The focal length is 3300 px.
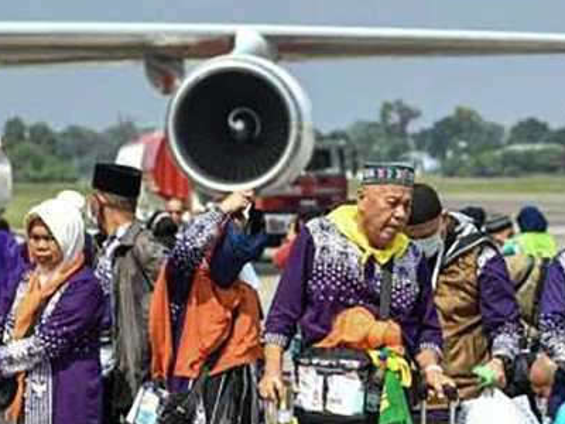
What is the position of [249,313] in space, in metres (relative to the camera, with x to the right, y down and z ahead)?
(-0.13, 0.38, 12.49)

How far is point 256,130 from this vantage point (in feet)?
99.6

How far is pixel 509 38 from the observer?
35.4 m

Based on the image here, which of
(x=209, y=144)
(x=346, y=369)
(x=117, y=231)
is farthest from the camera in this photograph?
(x=209, y=144)

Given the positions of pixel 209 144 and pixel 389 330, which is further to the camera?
pixel 209 144

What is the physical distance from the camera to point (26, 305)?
39.0 feet

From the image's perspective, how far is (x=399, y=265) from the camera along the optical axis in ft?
38.2

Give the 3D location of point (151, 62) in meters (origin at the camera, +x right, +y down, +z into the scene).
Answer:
(-1.38, -1.58, 35.03)

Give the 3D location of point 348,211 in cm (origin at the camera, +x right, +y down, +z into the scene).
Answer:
(24, 0, 1189)

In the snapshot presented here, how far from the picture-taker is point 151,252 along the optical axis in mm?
13093

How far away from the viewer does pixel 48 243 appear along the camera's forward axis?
1180 centimetres

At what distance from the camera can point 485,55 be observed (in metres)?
37.5

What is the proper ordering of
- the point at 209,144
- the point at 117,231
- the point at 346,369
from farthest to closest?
the point at 209,144, the point at 117,231, the point at 346,369

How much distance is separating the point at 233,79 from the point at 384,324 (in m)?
18.4

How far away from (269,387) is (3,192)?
37.9 m

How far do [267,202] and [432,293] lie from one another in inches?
1757

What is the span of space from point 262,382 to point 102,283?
1.63 metres

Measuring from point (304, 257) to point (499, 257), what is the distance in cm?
148

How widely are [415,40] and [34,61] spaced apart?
4.09 metres

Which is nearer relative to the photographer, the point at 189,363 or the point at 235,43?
the point at 189,363

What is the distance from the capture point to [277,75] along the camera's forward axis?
97.8 ft

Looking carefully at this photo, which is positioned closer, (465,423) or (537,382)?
(465,423)

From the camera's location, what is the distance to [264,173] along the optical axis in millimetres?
30249
